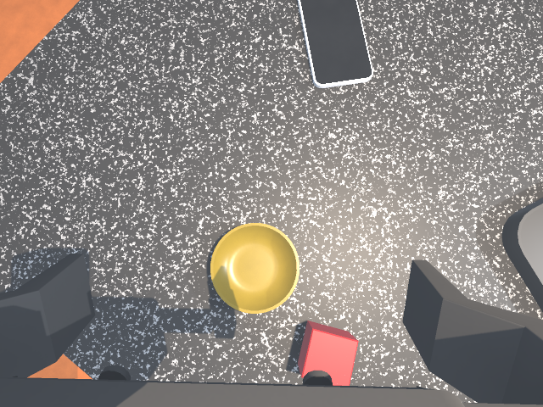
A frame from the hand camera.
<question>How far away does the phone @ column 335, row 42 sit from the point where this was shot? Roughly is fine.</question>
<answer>0.41 meters</answer>
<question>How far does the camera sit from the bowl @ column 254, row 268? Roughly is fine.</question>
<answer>0.36 meters</answer>
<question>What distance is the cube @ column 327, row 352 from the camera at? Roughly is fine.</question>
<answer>0.31 meters</answer>
